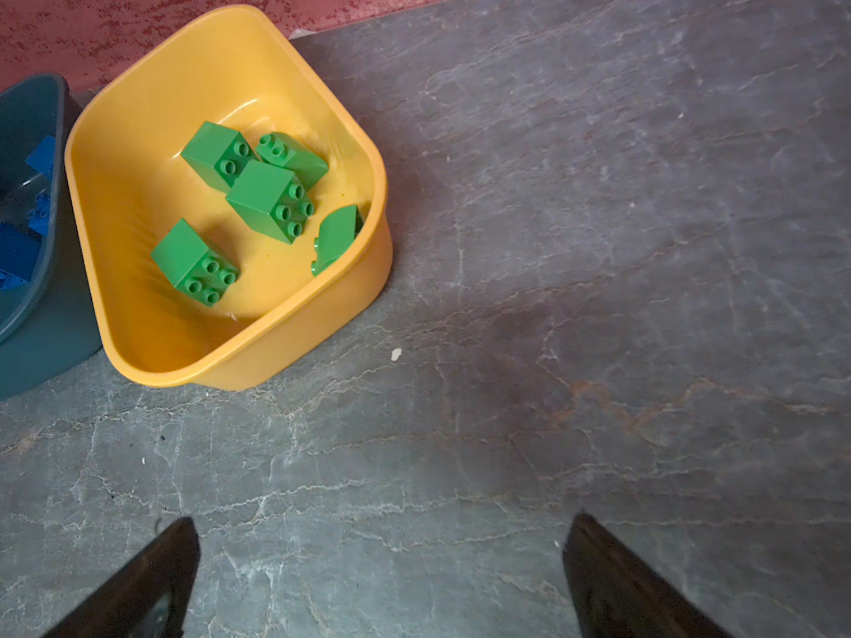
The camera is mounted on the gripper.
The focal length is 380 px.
Q1. Compared with the left side of the image, does the right side show less or more of the yellow tub at 228,73?
A1. less

Q2. If this image is rotated 90 degrees clockwise, would the green brick at 198,269 end up above or below the gripper?
A2. above

Q3. Which vertical line of a 3x3 composition grid lies farther from the teal container at 22,325: left or right?
A3. right

Q4. Suppose a hand presses on the camera-view left side of the green brick at 198,269 and shoves it sideways; will the green brick at 198,269 go away from the gripper or toward the gripper?
A4. toward the gripper

Q5. Which side border of the image, left or right, has more space between it and the yellow tub at 228,73?
A5. right

